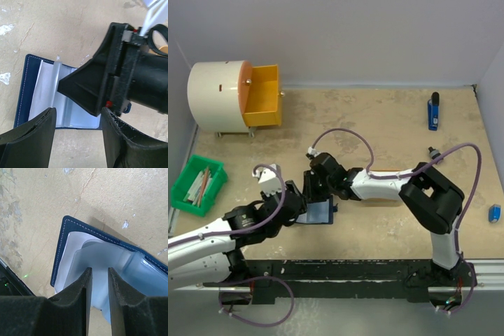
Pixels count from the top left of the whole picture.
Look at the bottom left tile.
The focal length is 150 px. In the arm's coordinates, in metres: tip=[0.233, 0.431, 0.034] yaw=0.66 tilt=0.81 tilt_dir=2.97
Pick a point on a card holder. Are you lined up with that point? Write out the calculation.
Card holder: at (90, 231)
Where the gripper would land if it went straight down: (102, 268)
Offset right in the image ~ -0.011 m
Offset up in the image ~ 0.036 m
Image right, in the arm's axes = (cos(yaw), sin(yaw)) = (cos(0.66), sin(0.66)) = (0.790, 0.613)
Image up, in the arm's axes = (-sin(yaw), cos(yaw)) = (-0.613, 0.790)
Move = offset right * image right + offset up * image up = -0.011 * (0.790, 0.613) + 0.036 * (-0.613, 0.790) = (-0.031, 0.022) m
Target = tip + move = (0.233, 0.431) + (-0.031, 0.022) = (0.202, 0.453) m
Distance to move = sqrt((-0.031)**2 + 0.022**2) = 0.038 m
Lined up (within 0.02 m)? 0.038 >= 0.02, so no
